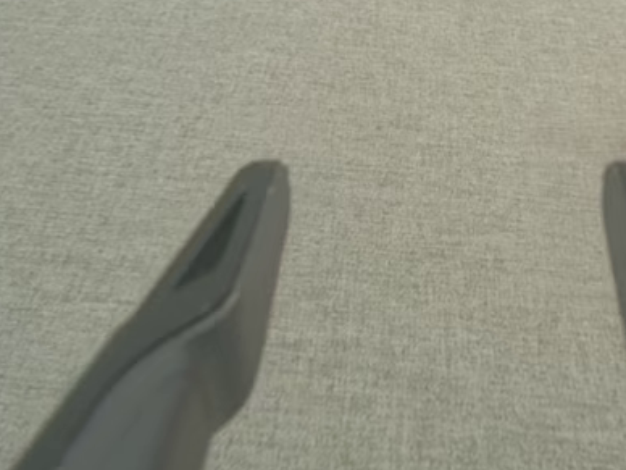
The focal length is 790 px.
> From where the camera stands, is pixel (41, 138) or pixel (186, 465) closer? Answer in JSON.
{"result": "pixel (186, 465)"}
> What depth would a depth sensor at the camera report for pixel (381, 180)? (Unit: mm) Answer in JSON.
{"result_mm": 236}
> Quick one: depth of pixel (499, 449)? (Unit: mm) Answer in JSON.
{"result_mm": 180}
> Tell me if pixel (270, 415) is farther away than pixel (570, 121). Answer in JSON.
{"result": false}
